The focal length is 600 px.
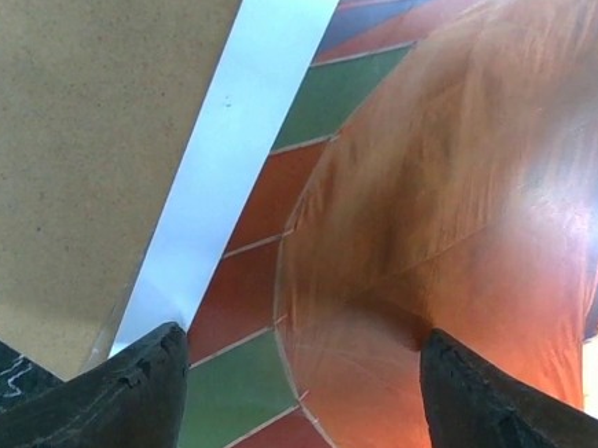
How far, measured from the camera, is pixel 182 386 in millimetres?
144

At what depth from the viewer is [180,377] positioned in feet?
0.470

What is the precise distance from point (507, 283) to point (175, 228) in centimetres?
7.5

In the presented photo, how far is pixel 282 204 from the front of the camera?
12.7 cm

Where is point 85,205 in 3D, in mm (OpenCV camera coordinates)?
(-49, -4, 138)

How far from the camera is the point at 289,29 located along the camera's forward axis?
0.111 m

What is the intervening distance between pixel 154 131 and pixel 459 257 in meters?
0.071

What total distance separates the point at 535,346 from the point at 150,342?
0.089 metres

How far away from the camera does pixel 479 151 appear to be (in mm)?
118

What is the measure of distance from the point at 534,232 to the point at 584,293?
0.020m

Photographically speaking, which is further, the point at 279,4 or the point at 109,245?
the point at 109,245

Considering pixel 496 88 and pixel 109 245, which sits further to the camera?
pixel 109 245

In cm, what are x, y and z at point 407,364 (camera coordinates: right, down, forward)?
(2.7, 3.5, 14.3)

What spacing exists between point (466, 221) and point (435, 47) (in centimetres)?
3.6

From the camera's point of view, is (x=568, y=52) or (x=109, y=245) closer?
(x=568, y=52)

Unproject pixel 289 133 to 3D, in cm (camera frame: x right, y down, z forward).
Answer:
(-0.2, -1.8, 12.0)

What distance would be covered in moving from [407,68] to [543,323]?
67 millimetres

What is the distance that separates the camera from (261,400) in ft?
0.499

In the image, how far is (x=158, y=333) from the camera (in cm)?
13.7

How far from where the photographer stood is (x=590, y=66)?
0.109m

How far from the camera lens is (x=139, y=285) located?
14.4 centimetres
